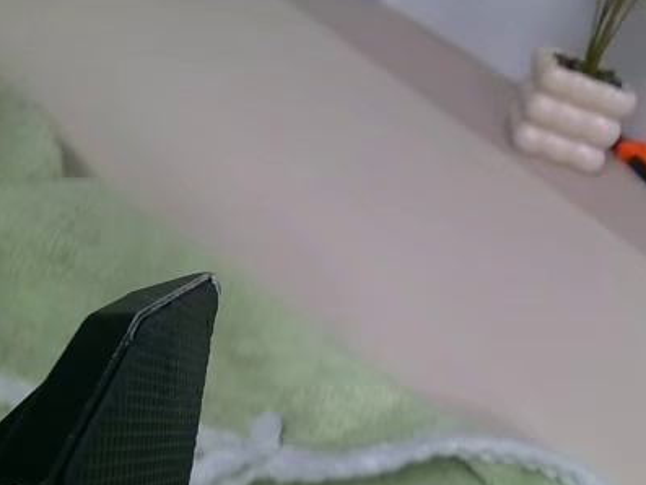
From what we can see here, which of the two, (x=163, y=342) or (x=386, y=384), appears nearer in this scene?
(x=163, y=342)

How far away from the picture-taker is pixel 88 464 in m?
0.063

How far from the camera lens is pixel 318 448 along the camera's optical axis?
23.0 cm

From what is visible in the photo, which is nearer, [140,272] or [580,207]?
[140,272]

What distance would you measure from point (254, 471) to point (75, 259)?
127 mm

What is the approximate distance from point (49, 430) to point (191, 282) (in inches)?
1.45

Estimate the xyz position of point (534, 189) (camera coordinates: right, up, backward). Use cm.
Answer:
(17.8, 4.4, -52.3)

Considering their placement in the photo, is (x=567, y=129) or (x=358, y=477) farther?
(x=567, y=129)

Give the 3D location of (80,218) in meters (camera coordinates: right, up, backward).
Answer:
(-0.110, 0.011, -0.301)

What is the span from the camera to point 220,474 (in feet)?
0.693

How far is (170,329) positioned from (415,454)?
0.175 m

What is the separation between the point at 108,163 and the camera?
0.367m

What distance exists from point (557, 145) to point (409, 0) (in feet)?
1.153

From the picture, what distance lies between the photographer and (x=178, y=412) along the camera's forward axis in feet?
0.280

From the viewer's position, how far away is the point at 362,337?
29.4 cm

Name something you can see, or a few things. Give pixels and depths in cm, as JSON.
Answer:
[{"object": "towel", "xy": [249, 353], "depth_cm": 26.2}]

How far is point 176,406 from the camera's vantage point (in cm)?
8.5

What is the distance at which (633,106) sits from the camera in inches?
22.06
